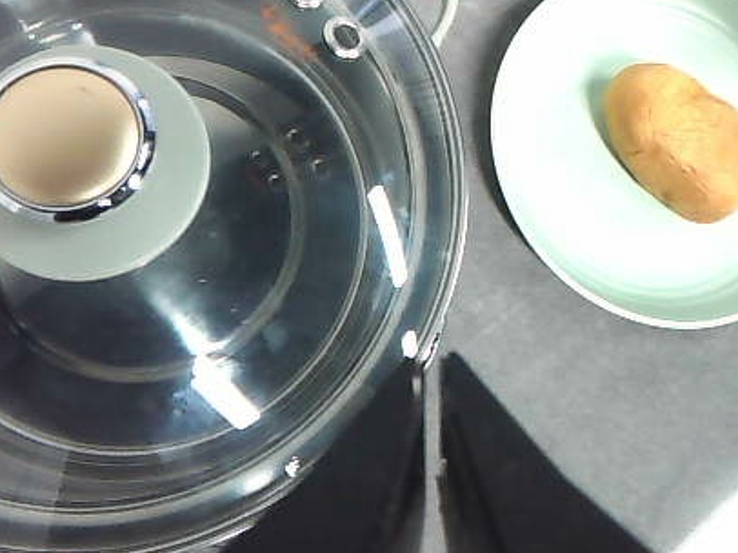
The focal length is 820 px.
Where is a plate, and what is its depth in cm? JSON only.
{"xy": [660, 270], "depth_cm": 45.9}
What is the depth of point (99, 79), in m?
0.230
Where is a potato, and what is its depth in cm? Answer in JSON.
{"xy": [680, 139], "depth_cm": 43.5}
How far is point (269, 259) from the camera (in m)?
0.386
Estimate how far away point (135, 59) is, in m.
0.247
